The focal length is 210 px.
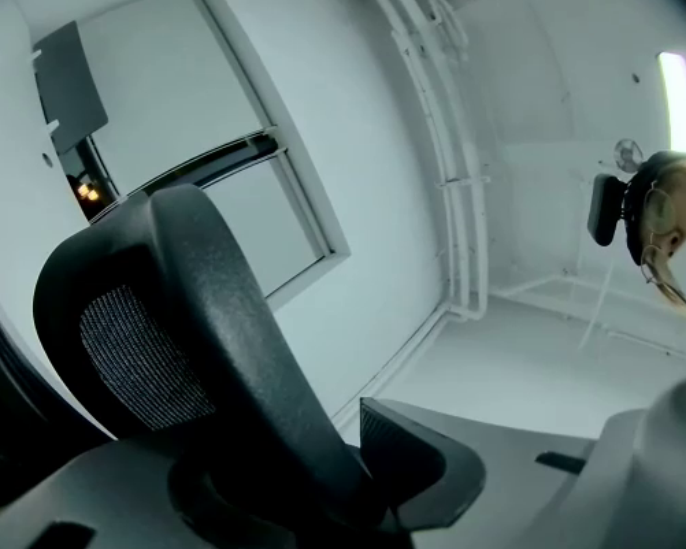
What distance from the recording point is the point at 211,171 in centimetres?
88.7

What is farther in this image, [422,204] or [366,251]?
[422,204]

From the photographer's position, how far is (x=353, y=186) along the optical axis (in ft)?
3.944

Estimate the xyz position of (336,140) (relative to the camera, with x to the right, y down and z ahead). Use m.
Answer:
(-0.028, -0.761, 1.085)

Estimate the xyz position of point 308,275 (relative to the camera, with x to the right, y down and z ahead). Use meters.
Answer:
(-0.201, 0.007, 1.207)

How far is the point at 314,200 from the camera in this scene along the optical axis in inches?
46.44

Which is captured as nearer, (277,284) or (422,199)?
(277,284)

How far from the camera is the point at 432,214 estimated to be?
1.776 m

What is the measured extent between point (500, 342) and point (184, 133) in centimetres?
284.8

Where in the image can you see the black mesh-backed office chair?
(217, 329)

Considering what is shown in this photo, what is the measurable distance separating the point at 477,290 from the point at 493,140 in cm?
141.6

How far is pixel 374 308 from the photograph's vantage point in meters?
1.455

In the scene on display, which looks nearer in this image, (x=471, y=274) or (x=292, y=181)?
(x=292, y=181)

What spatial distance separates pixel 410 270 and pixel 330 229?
78.3 centimetres

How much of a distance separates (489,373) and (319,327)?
1.610m

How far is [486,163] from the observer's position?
1.700m

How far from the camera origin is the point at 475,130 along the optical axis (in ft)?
5.126

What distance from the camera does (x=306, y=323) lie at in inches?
43.79
